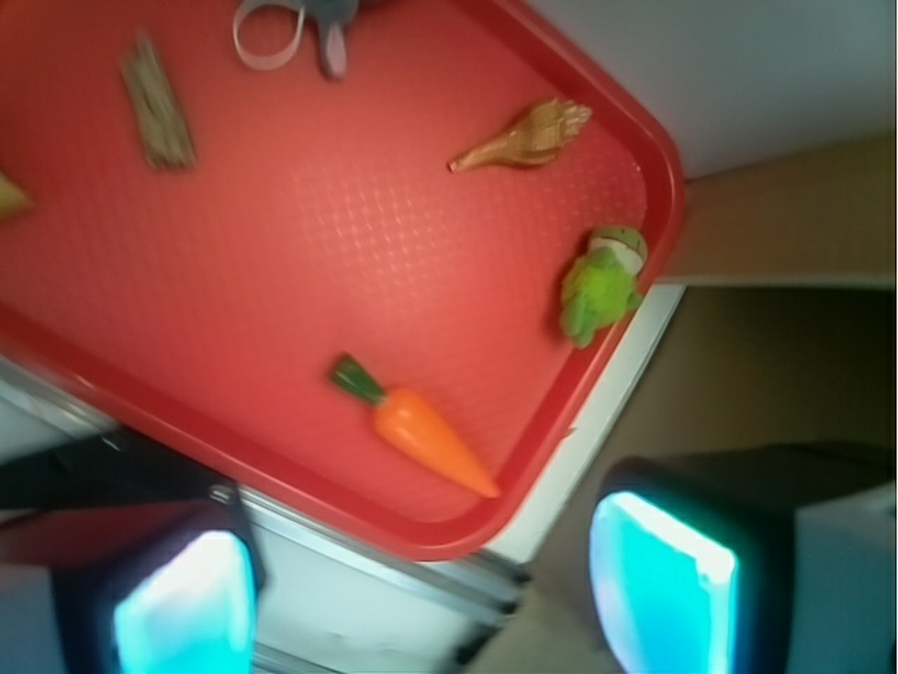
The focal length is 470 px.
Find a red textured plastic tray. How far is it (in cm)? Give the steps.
Pixel: (194, 301)
Opposite edges: (341, 83), (341, 528)
Apparent size = 528 − 83 = 445 px
Real size ≈ 24.4 cm
Distance = focal length × real size ÷ apparent size = 470 × 24.4 ÷ 445 = 25.8 cm
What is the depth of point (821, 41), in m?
0.166
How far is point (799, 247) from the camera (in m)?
0.190
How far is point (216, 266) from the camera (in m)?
0.241
